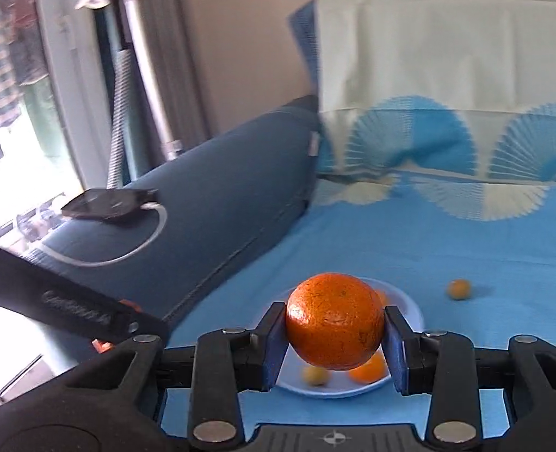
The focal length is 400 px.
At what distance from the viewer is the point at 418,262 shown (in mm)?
550

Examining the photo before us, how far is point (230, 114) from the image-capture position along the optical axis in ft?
3.931

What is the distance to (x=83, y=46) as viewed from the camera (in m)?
1.016

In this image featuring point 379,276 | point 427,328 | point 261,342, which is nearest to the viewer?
point 261,342

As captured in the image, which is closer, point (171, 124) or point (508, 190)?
point (508, 190)

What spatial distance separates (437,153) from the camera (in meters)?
0.706

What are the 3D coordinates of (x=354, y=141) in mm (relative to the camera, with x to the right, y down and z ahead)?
(148, -164, 772)

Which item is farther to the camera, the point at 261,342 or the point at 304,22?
the point at 304,22

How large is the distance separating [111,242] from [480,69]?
646 mm

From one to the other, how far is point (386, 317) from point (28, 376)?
48.82 inches

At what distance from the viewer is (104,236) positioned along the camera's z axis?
0.470 m

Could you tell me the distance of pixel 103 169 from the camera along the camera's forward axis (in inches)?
47.72

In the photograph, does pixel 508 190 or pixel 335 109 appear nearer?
pixel 508 190

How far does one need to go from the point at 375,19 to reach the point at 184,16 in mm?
637

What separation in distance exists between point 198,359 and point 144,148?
1021 mm

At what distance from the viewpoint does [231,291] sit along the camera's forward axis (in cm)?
54.9

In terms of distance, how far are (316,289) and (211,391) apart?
6.0 cm

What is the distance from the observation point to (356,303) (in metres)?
0.120

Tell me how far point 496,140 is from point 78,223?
2.249 ft

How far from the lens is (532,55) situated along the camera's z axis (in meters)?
0.560

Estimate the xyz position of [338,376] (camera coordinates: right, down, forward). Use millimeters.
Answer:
(59, 156, 398)

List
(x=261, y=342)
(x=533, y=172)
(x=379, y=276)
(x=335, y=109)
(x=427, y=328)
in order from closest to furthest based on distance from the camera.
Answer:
(x=261, y=342) → (x=427, y=328) → (x=379, y=276) → (x=533, y=172) → (x=335, y=109)

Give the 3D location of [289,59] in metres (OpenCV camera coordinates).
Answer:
(0.022, -0.435, 1.008)
